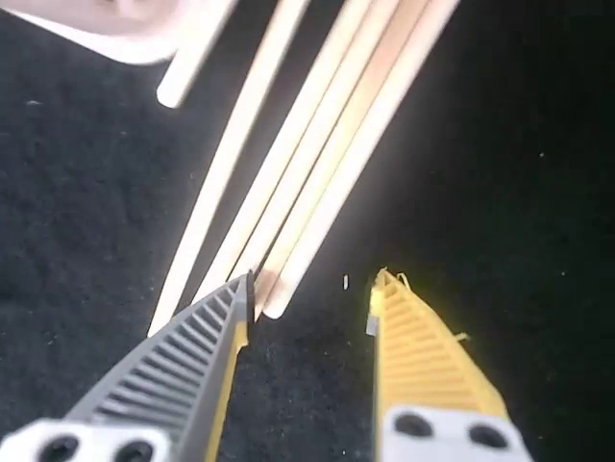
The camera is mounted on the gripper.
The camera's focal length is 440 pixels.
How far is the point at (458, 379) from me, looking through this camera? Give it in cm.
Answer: 8.6 centimetres or so.
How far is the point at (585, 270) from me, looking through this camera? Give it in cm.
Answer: 11.8 centimetres or so.
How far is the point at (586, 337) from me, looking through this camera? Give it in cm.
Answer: 12.2 centimetres or so.
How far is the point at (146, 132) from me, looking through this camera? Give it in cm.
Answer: 12.6 centimetres or so.
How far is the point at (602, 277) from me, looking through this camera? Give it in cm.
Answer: 11.8 centimetres or so.
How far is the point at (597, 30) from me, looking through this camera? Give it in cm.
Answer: 10.7 centimetres or so.
